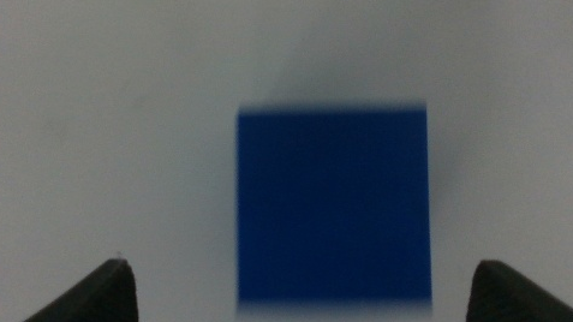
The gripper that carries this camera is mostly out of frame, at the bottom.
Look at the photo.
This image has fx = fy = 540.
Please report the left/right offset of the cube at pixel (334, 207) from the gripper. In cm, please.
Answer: 1.0 centimeters right, more or less.
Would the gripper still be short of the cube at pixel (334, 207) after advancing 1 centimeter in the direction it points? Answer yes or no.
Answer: Yes
